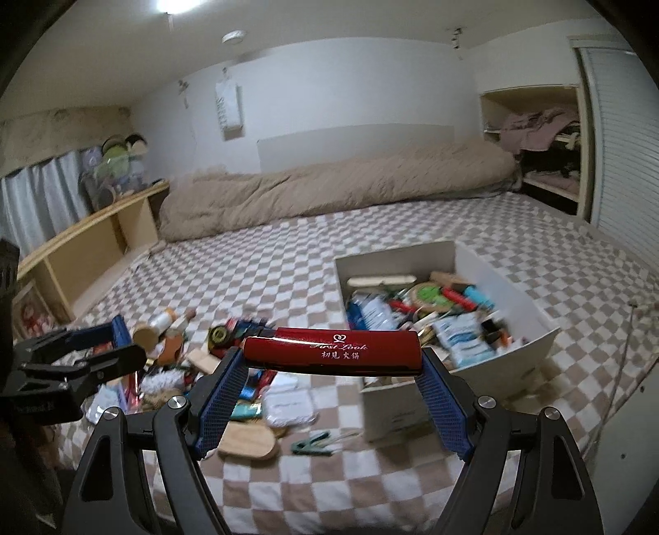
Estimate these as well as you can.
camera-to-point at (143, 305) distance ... 64 cm
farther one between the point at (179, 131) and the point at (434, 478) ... the point at (179, 131)
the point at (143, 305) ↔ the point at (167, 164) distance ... 107 cm
